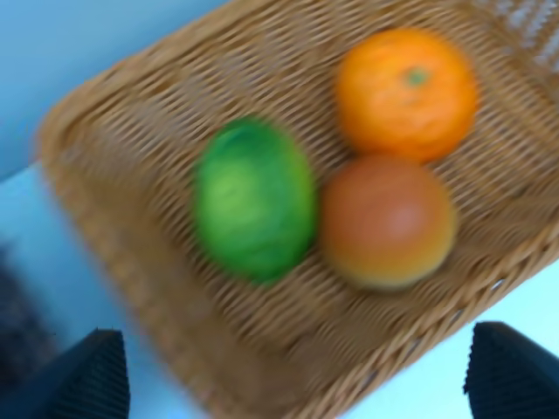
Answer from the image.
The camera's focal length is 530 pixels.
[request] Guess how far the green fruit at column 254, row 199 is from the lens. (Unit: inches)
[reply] 9.8 in
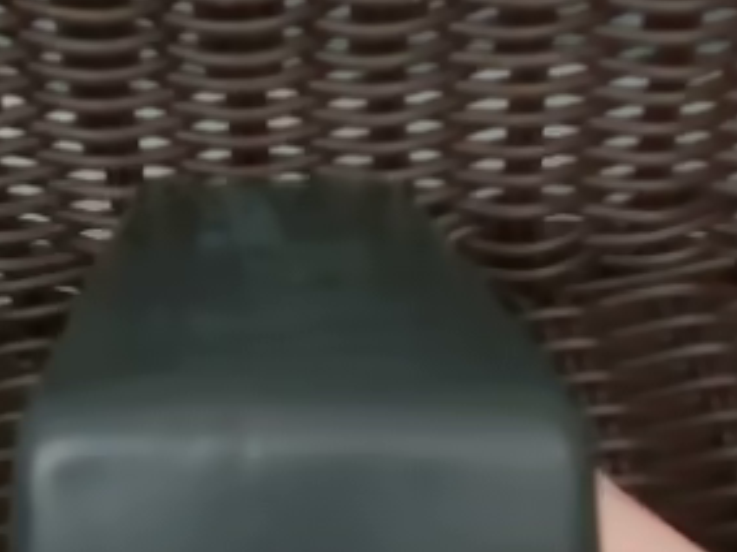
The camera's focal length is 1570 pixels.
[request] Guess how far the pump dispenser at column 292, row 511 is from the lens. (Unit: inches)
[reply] 3.8 in
